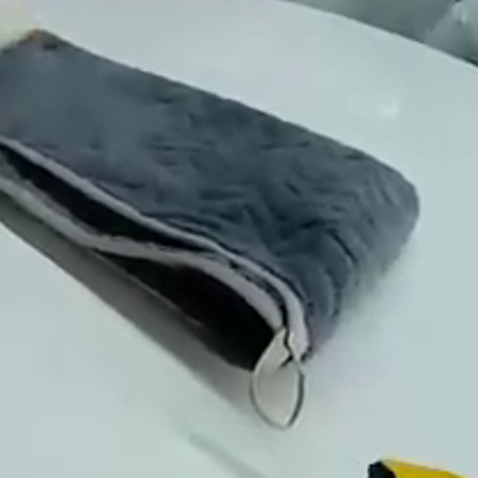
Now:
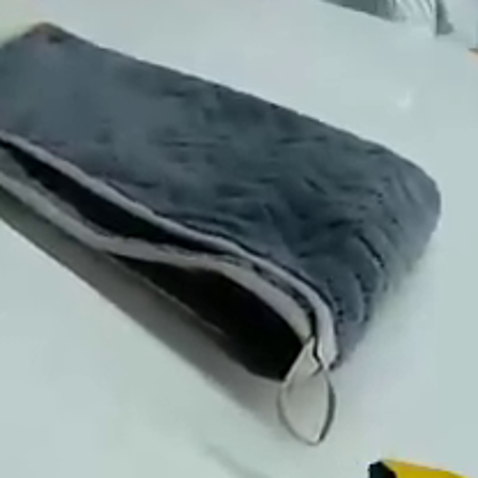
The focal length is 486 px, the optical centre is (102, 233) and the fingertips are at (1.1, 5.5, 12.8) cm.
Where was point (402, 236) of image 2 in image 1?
[377, 237]
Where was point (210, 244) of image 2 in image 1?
[190, 242]
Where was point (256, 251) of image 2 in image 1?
[233, 249]
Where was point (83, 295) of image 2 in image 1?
[73, 290]
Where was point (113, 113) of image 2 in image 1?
[104, 118]
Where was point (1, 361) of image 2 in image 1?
out of view
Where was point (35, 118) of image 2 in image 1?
[29, 122]
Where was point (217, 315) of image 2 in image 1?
[197, 310]
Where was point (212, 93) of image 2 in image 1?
[198, 99]
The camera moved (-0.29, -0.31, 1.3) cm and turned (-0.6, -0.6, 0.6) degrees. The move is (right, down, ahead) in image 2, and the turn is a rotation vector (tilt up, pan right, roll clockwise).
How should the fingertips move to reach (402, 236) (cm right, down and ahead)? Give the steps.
Same point in image 1: (377, 237)
Lens distortion: too large to triangulate
Estimated depth ≈ 18.9 cm
Right of the camera ≈ 13.5 cm
Down from the camera ≈ 0.1 cm
Offset = (right, down, depth) − fingertips = (13.5, 0.1, 18.9) − (1.1, 5.5, 12.8) = (12.4, -5.4, 6.1) cm
Is that point where the fingertips would close? no
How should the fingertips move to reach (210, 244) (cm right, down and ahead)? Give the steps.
Same point in image 1: (190, 242)
Lens distortion: small
Without the rotation = (190, 242) rotated by (0.6, 0.6, -0.6) degrees = (195, 236)
Parallax in x = 195 − 210 = -15 px
Pixels from centre = 195 − 102 = 93 px
Depth = (focal length × move right − pixels from centre × move ahead) / parallax = (486 × (-0.29) − 93 × 1.3) / (-15) = (-140.94 − 120.9) / (-15) = -261.84 / (-15) = 17.5 cm
Right of the camera = (x − centre x) × depth / focal length = (210 − 102) × 17.5 / 486 = 3.9 cm
Down from the camera = (y − centre y) × depth / focal length = (244 − 233) × 17.5 / 486 = 0.4 cm
Offset = (right, down, depth) − fingertips = (3.9, 0.4, 17.5) − (1.1, 5.5, 12.8) = (2.8, -5.1, 4.7) cm
Is that point where the fingertips would close? no
